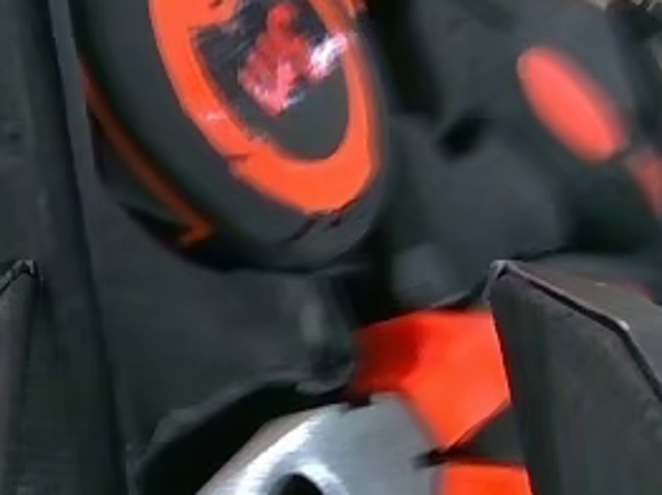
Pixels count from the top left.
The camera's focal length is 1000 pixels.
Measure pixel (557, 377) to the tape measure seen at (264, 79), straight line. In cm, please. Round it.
My estimate is 6 centimetres.

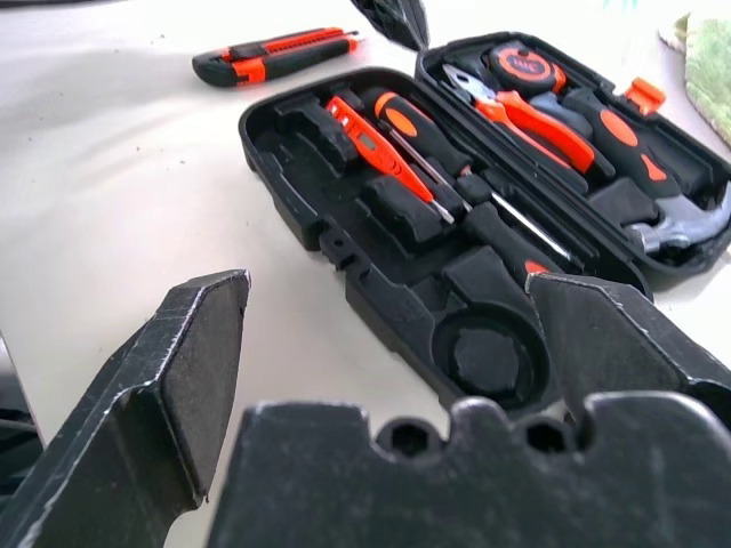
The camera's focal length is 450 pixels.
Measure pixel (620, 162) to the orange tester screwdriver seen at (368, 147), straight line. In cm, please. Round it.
My estimate is 17 centimetres.

